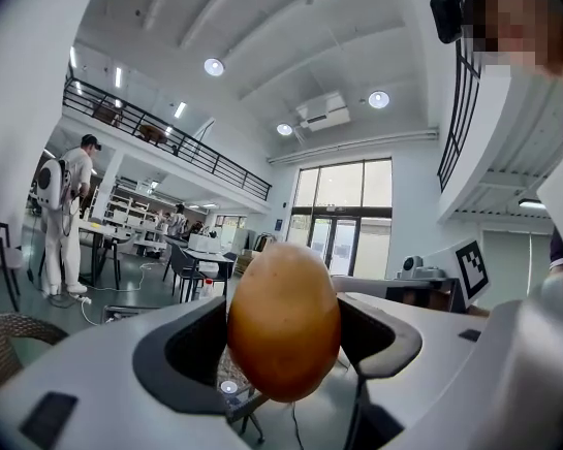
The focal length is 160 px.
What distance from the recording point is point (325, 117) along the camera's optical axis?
3519 millimetres

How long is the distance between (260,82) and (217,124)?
1.959 metres

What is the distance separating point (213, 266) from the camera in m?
2.795

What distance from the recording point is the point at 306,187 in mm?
5677

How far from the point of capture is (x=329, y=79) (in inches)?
127.73

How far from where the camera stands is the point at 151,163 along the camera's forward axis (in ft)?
9.786

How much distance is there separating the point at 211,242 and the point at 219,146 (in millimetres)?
3983

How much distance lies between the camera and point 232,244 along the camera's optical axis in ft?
20.127

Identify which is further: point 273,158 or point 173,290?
point 273,158

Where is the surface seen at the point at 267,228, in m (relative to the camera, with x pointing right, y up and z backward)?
(-0.560, -0.142, -6.033)

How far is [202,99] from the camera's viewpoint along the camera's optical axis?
3.808 m

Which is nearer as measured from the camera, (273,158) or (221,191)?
(221,191)

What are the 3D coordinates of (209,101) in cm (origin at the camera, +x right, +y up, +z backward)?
(-232.4, 396.8, -395.5)

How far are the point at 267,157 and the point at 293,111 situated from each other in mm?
2158

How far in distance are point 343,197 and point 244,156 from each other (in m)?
3.837

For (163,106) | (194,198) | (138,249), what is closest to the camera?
(138,249)

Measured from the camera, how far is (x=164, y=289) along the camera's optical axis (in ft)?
6.479

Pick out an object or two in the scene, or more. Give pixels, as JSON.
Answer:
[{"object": "food", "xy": [284, 323]}]
